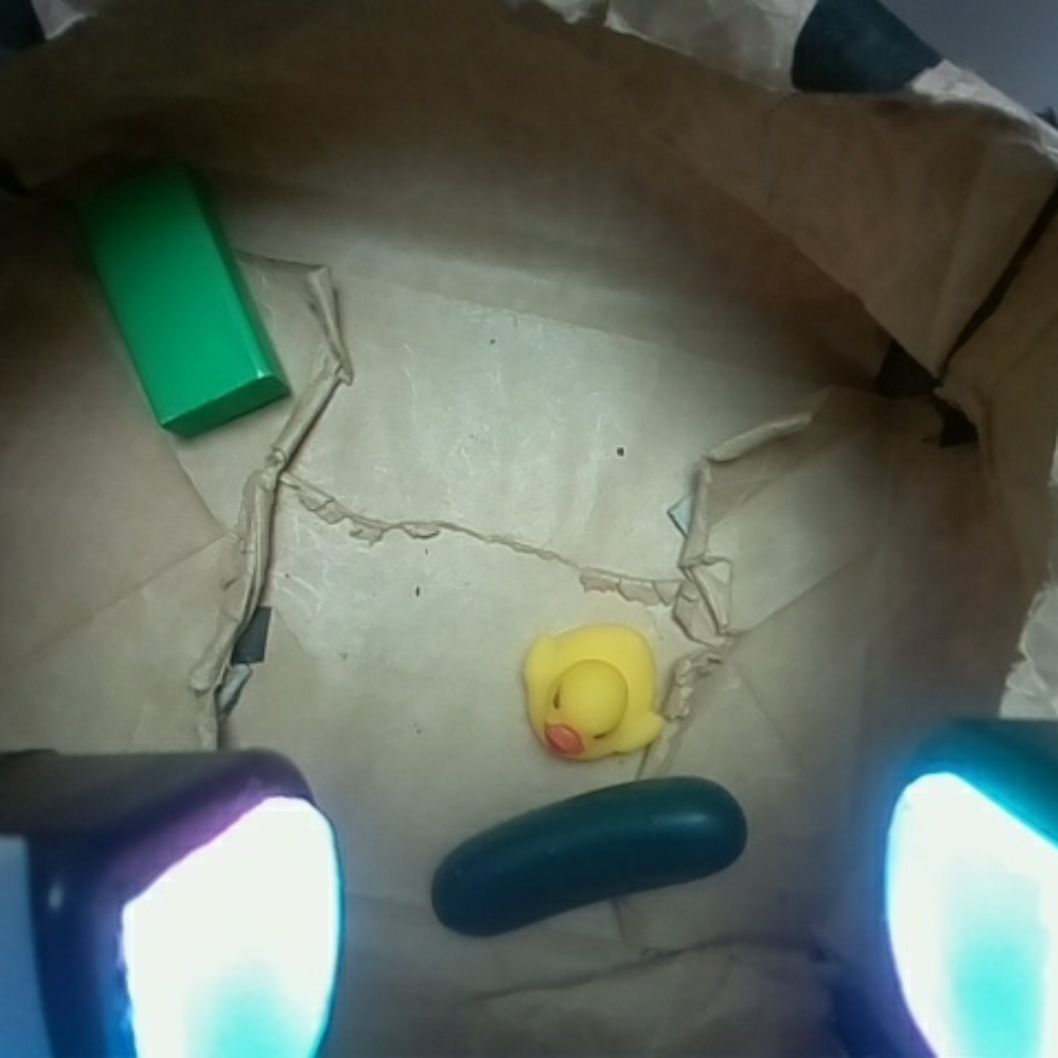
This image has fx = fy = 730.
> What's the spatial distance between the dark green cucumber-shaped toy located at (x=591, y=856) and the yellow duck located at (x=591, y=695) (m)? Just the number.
0.035
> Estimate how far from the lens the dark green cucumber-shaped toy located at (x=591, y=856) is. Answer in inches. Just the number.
6.2
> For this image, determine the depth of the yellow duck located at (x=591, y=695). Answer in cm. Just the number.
16.1
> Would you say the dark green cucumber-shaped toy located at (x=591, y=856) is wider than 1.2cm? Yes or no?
Yes
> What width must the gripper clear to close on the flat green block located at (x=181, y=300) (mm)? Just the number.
31
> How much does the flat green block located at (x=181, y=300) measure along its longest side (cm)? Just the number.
6.6
